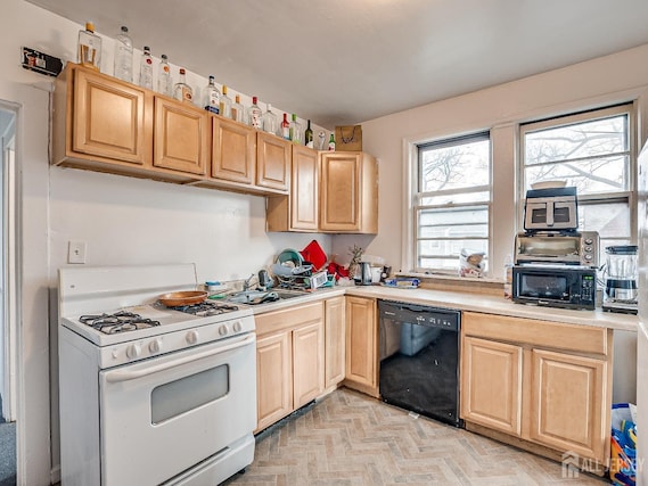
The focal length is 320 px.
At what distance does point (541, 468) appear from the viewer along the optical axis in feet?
6.39

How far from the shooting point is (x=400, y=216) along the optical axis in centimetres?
326

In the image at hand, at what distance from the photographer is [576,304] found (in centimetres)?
206

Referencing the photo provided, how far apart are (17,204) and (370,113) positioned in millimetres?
2854

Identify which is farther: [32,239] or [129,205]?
[129,205]

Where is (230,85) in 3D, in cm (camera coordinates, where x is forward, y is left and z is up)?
(261, 77, 128)

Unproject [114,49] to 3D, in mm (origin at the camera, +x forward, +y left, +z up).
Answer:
(1954, 1292, 1191)

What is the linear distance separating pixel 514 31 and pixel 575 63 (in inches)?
29.9

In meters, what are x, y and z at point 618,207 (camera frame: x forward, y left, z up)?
(2.33, -2.09, 0.25)

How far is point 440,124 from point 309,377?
8.20ft

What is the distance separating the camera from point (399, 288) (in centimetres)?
300

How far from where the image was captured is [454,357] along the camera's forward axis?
7.57 ft

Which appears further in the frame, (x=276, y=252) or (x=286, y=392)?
(x=276, y=252)

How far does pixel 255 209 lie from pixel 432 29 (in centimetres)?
184

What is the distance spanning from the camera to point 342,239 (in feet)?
12.0

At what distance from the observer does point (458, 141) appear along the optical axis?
3048mm

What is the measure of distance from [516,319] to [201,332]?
6.26 feet

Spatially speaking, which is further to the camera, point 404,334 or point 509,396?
point 404,334

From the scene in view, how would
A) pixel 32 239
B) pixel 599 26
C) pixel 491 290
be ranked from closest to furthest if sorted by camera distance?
pixel 32 239 → pixel 599 26 → pixel 491 290

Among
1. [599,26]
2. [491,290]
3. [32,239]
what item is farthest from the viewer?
[491,290]

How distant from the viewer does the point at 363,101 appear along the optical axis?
2.99 m

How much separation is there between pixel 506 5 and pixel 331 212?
6.35ft

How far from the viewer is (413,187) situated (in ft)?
10.7
